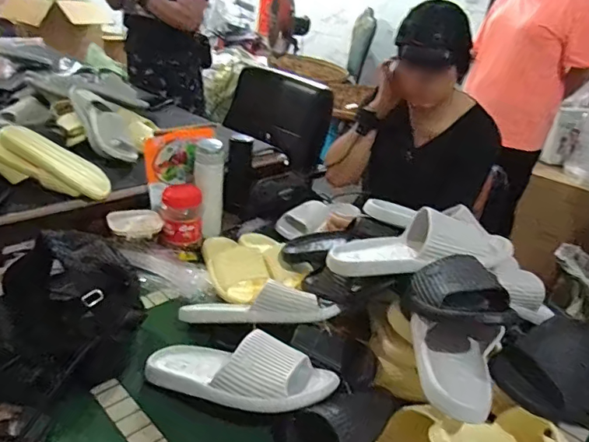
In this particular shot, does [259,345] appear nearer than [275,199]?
Yes

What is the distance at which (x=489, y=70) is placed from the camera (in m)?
1.722

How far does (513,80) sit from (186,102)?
1219 millimetres

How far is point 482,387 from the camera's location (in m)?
0.579

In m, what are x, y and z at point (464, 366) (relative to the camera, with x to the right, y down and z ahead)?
(0.214, 0.183, 0.613)

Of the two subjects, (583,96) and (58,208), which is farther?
(583,96)

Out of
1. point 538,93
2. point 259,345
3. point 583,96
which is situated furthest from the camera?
point 583,96

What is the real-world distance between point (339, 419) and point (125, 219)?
2.174 feet

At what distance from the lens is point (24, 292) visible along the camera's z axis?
713 mm

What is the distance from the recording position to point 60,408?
2.127ft

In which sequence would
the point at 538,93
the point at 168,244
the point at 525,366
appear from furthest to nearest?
the point at 538,93, the point at 168,244, the point at 525,366

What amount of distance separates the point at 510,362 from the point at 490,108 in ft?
4.373

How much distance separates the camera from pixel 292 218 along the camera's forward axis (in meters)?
1.172

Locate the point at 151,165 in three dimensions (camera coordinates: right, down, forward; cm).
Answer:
(-32.1, -12.5, 108.8)

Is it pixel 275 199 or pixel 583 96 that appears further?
pixel 583 96

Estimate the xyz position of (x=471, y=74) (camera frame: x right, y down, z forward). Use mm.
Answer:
(645, -536, 1772)

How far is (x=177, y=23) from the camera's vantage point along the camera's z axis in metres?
1.806

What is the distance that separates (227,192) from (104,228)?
1.022 ft

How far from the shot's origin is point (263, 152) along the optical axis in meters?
1.377

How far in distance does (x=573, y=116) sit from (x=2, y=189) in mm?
2102

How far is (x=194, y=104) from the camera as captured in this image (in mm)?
1935

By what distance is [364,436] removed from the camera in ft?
1.835

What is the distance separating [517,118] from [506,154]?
14.1 centimetres
